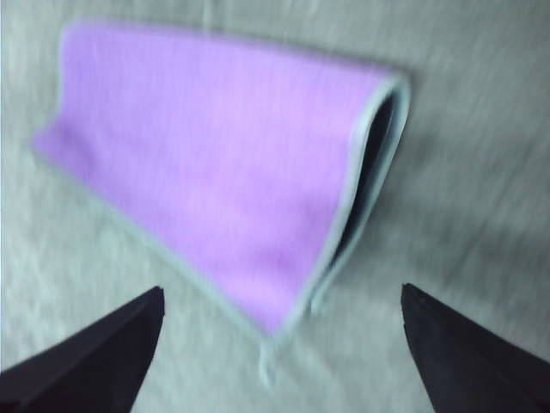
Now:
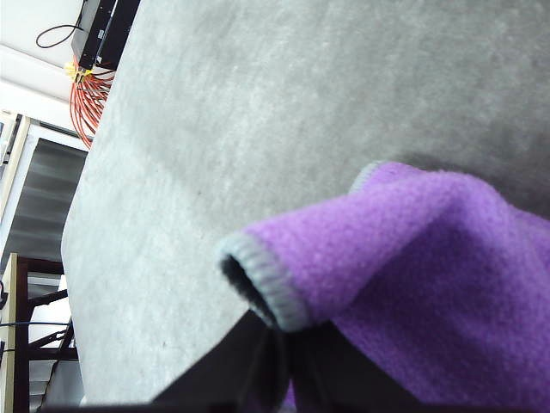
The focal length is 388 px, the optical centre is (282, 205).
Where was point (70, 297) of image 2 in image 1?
out of view
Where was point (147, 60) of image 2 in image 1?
out of view
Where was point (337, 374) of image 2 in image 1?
on the gripper
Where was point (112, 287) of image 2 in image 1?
out of view
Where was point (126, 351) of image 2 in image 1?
out of view
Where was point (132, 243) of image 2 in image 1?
out of view
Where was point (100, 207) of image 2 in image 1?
out of view
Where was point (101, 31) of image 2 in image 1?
out of view
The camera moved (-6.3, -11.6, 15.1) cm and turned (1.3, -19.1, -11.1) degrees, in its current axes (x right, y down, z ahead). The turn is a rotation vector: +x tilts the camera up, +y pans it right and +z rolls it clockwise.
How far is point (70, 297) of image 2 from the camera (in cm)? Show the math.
Same point in image 1: out of view, so can't triangulate
Depth by eye: about 56.1 cm
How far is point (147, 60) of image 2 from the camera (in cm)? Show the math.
Same point in image 1: out of view, so can't triangulate
Depth by eye: about 50.9 cm
